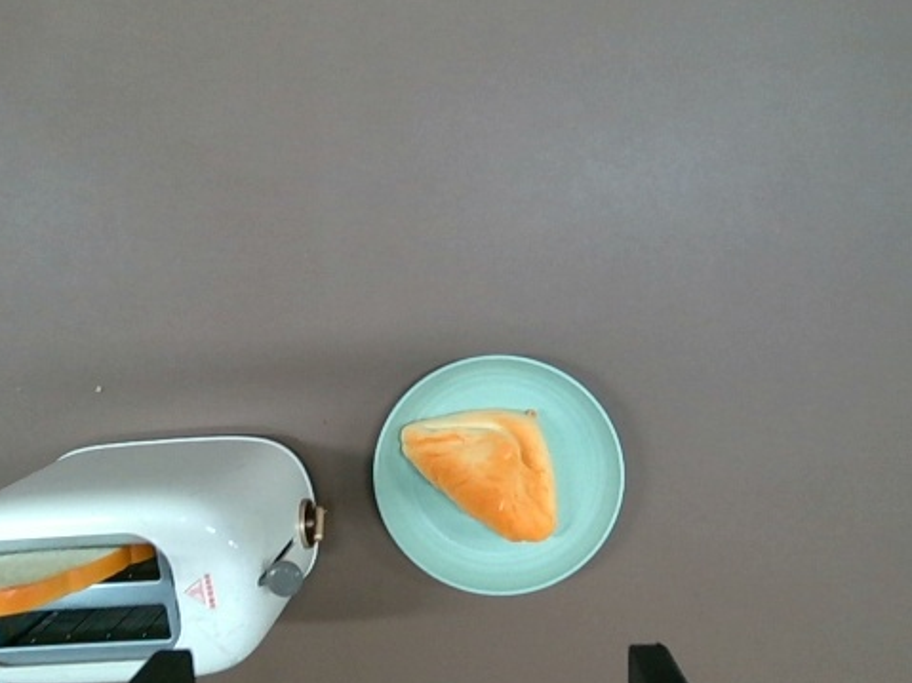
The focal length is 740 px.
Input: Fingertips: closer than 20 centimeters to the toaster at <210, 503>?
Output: No.
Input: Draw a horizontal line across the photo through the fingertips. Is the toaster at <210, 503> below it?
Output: No.
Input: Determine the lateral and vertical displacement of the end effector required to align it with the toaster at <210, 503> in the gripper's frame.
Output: 15.7 centimeters to the left, then 6.1 centimeters down.
